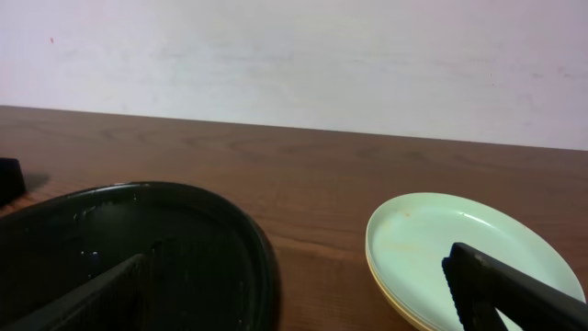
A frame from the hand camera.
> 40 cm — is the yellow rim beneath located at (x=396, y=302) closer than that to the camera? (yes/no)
Yes.
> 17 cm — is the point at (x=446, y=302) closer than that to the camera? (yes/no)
No.
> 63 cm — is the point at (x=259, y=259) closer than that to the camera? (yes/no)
Yes.
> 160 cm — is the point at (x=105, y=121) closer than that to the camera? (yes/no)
Yes.
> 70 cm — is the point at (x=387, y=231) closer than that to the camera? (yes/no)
Yes.
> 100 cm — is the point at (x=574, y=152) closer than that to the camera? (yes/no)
Yes.
